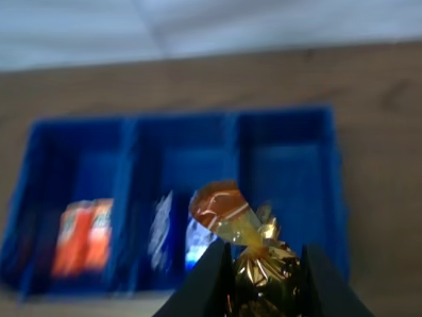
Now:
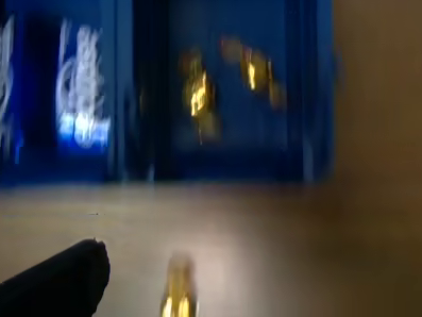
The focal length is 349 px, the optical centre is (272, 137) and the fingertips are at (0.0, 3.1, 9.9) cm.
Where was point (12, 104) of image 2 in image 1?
[166, 241]
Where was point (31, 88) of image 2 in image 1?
[175, 232]
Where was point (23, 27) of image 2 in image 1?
[176, 196]
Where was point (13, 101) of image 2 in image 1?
[167, 239]
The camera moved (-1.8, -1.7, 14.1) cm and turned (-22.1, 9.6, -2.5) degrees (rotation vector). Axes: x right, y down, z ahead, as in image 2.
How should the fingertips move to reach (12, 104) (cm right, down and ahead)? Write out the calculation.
In image 1: (166, 241)
Lens distortion: small
Corrected for the turn = (166, 241) rotated by (22.1, -9.6, 2.5) degrees = (101, 99)
Shift in x = 101 − 12 = 89 px
Pixels from centre = 101 − 272 = -171 px
Depth = (focal length × move right − pixels from centre × move ahead) ÷ shift = (349 × (-1.8) − (-171) × 14.1) ÷ 89 = (-628.2 − (-2411.1)) ÷ 89 = 1782.9 ÷ 89 = 20.0 cm
Right of the camera ≈ -15.1 cm
Down from the camera ≈ -1.9 cm
From the fingertips = (right, down, depth) − fingertips = (-15.1, -1.9, 20.0) − (0.0, 3.1, 9.9) = (-15.1, -5.0, 10.1) cm
Would the fingertips close on that exact spot? no
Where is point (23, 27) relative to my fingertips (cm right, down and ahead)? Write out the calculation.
In image 1: (176, 196)
Lens distortion: small
Corrected for the turn = (176, 196) rotated by (22.1, -9.6, 2.5) degrees = (107, 53)
Shift in x = 107 − 23 = 84 px
Pixels from centre = 107 − 272 = -165 px
Depth = (focal length × move right − pixels from centre × move ahead) ÷ shift = (349 × (-1.8) − (-165) × 14.1) ÷ 84 = (-628.2 − (-2326.5)) ÷ 84 = 1698.3 ÷ 84 = 20.2 cm
Right of the camera = (x − centre x) × depth ÷ focal length = (23 − 272) × 20.2 ÷ 349 = -14.4 cm
Down from the camera = (y − centre y) × depth ÷ focal length = (27 − 137) × 20.2 ÷ 349 = -6.4 cm
From the fingertips = (right, down, depth) − fingertips = (-14.4, -6.4, 20.2) − (0.0, 3.1, 9.9) = (-14.4, -9.5, 10.3) cm
Would the fingertips close on that exact spot? no
